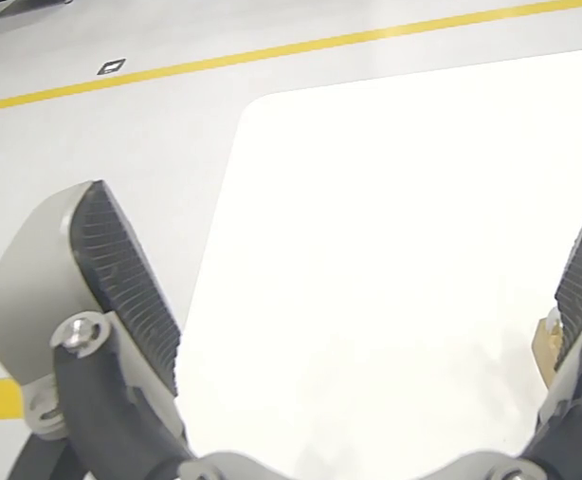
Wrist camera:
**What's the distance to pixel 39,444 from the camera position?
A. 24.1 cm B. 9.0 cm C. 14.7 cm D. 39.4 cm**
B.

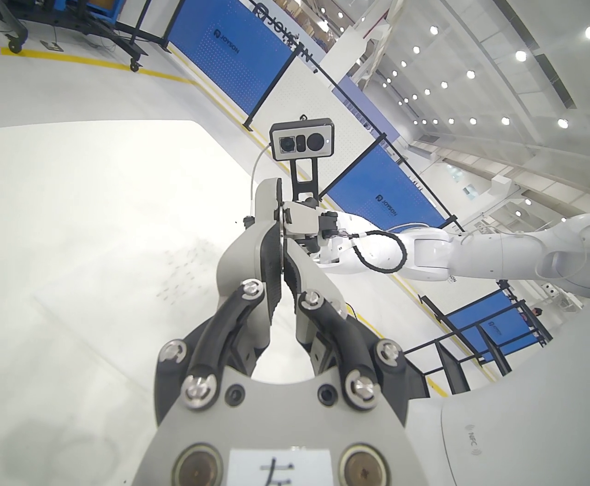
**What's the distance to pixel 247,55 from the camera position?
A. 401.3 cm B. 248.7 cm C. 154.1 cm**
B.

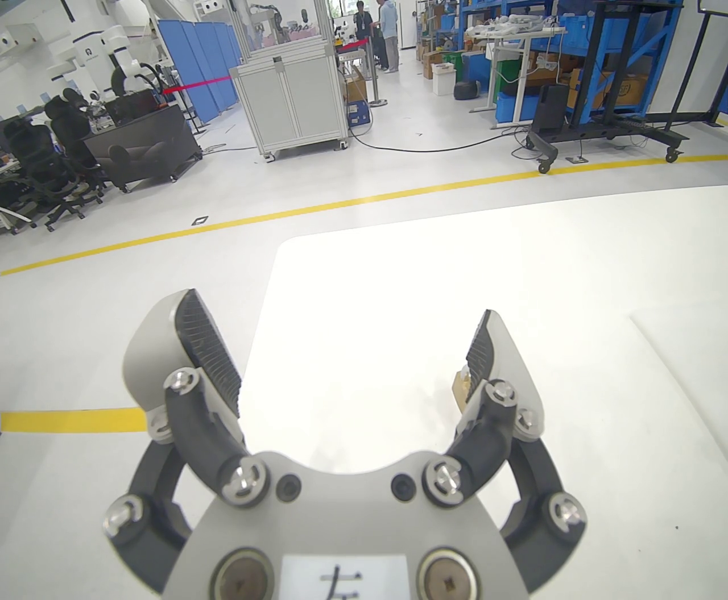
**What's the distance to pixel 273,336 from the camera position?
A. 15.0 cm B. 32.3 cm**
B.

